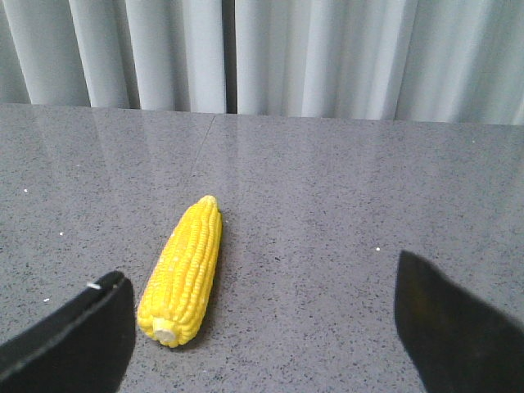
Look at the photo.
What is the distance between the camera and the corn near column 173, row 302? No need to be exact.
30 centimetres, roughly.
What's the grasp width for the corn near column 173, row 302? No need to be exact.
roughly 5 centimetres
